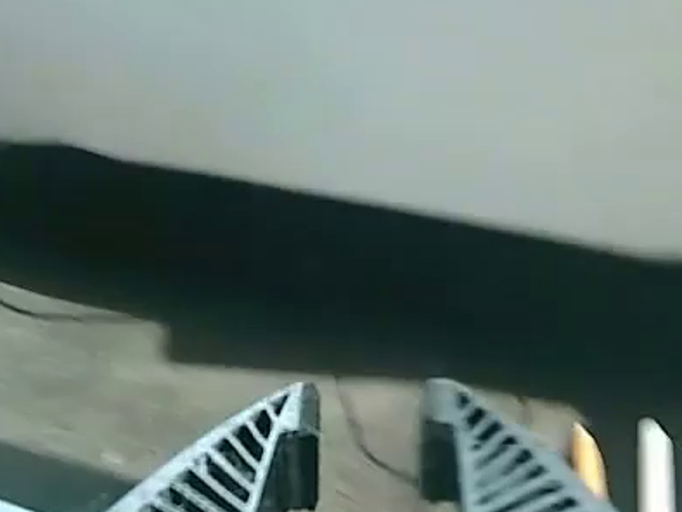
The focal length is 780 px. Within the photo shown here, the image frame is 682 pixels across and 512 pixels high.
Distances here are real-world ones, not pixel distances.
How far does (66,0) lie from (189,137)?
3.99 inches

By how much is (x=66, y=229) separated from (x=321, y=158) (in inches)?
6.85

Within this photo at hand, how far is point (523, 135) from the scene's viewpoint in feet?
1.349

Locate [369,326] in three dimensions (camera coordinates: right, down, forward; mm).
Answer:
(16, 40, 448)

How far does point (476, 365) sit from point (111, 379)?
0.661 feet

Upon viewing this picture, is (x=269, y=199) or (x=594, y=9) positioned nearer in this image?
(x=594, y=9)

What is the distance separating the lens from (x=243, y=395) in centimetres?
42.3

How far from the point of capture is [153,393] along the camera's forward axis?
42.8cm

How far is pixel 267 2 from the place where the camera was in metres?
0.396

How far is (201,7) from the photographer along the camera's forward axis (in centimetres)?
41.2

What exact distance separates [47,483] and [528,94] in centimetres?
30.9

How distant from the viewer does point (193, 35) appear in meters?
0.429

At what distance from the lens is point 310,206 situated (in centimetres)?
51.4

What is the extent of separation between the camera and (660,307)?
44.2 centimetres

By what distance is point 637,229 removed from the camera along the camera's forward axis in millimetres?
443

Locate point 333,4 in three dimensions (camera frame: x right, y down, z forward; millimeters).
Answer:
(-3, -122, 385)

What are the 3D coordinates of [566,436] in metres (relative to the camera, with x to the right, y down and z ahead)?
(0.117, 0.093, 0.394)

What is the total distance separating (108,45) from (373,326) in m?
0.219

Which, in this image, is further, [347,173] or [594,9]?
[347,173]

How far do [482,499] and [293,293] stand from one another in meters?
0.371
